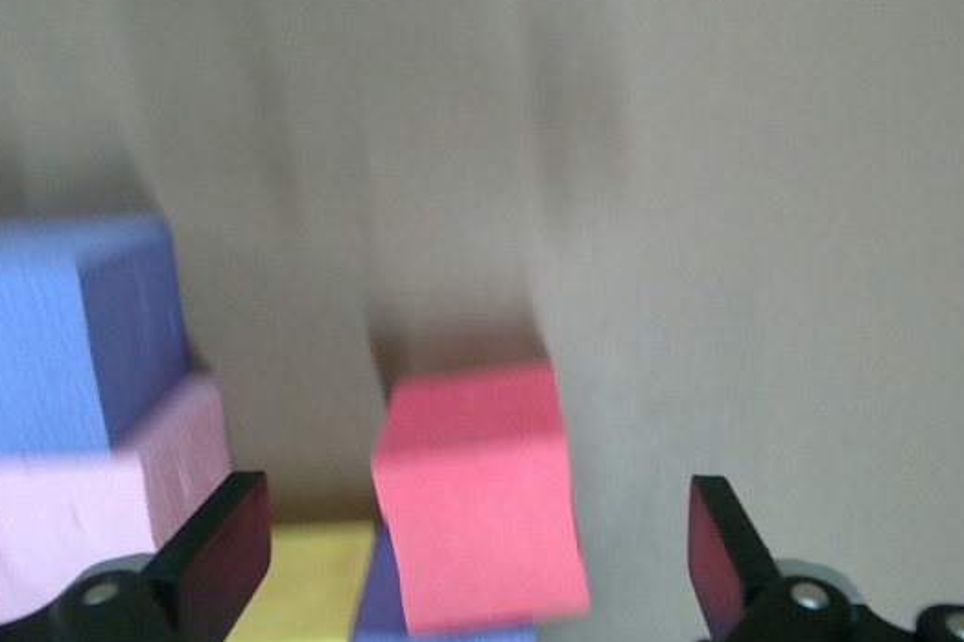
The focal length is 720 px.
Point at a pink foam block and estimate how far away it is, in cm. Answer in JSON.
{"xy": [470, 469], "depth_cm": 20.8}
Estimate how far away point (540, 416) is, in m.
0.227
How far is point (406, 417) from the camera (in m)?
0.237
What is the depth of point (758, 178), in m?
0.258
